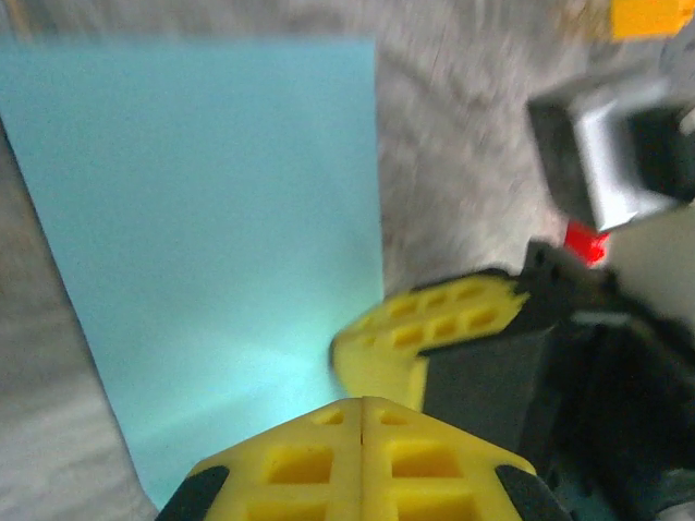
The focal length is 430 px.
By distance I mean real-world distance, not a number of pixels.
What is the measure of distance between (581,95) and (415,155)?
6.2cm

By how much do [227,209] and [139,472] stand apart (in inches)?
2.78

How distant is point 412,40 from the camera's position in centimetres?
14.4

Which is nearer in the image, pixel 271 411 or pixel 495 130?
pixel 271 411

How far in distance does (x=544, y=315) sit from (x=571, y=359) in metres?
0.015

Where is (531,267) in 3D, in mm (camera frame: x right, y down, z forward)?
(74, 3, 171)

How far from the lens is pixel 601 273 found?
0.149m

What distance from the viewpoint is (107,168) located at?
8.7 centimetres

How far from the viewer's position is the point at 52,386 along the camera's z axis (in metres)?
0.089

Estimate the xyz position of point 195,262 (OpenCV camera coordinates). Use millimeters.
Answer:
(-38, 0, 106)

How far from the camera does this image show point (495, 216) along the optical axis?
8.85 inches

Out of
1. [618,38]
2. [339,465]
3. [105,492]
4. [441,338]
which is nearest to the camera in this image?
[339,465]

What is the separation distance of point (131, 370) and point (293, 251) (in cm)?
5.3

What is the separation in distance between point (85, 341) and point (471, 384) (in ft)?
0.323

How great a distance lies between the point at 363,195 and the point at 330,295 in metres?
0.036

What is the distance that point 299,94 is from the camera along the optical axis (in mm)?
116

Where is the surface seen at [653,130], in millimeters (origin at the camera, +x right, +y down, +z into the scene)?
(74, -32, 101)

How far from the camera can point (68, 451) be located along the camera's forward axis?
0.094m

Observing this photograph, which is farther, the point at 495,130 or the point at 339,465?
the point at 495,130

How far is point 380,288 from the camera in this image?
0.165 meters

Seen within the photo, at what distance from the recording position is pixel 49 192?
0.081 meters

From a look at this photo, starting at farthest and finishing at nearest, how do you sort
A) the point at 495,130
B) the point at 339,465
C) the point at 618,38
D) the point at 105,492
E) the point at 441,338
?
the point at 618,38, the point at 495,130, the point at 441,338, the point at 105,492, the point at 339,465

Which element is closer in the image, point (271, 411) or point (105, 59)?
point (105, 59)
